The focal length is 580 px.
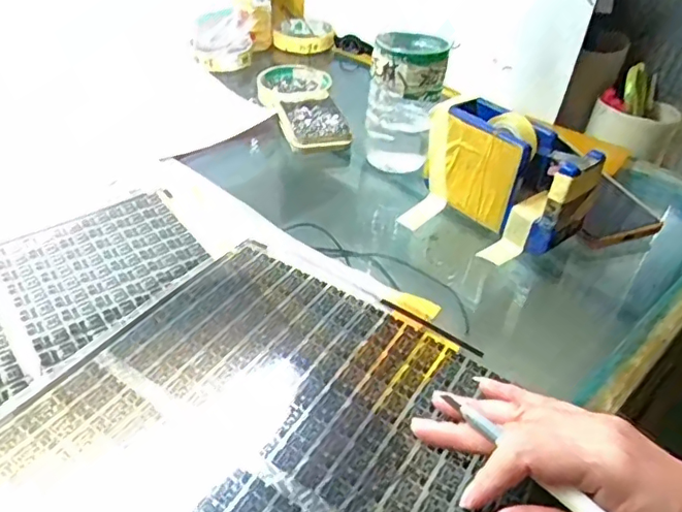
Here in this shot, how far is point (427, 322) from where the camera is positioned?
383 millimetres

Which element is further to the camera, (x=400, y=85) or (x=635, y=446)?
(x=400, y=85)

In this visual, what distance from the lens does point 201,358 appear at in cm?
34.1

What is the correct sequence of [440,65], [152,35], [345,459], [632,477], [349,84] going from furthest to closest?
1. [349,84]
2. [152,35]
3. [440,65]
4. [345,459]
5. [632,477]

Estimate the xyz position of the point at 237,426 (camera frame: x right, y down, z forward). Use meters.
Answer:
(-0.056, 0.093, 0.310)

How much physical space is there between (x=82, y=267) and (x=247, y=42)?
471 millimetres

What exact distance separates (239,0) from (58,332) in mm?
557

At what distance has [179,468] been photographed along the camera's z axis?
289 mm

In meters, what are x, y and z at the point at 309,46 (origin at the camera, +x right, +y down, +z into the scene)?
(-0.044, -0.288, 0.791)

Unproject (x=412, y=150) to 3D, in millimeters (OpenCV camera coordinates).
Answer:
(67, -99, 544)

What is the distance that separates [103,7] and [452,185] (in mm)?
534

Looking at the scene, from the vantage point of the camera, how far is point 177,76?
0.705 m

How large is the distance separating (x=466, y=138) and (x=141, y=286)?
0.904ft

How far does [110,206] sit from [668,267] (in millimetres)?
538

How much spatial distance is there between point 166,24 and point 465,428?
0.651 m

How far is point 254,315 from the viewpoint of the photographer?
373 millimetres

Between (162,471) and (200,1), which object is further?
(200,1)

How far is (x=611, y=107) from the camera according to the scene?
2.061 feet

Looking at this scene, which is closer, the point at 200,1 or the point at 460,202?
the point at 460,202

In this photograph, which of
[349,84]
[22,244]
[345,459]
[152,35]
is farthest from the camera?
[349,84]

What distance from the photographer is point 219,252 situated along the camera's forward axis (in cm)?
42.7

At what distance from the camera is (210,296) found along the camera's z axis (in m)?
0.383

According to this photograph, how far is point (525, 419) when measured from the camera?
31.2cm
